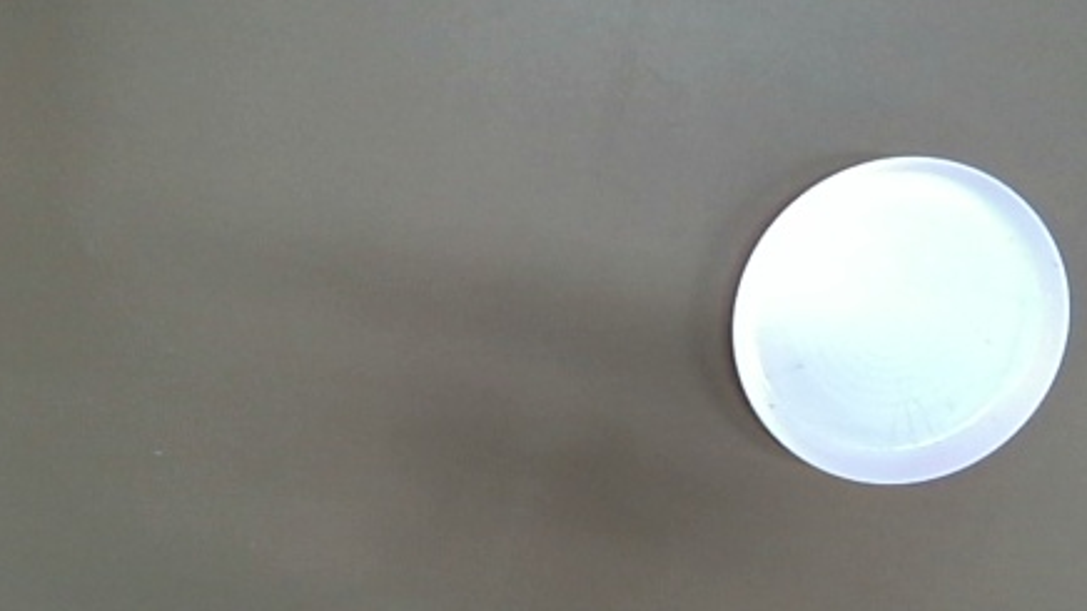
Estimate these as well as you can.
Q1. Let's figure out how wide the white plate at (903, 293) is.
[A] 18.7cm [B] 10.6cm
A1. [A]

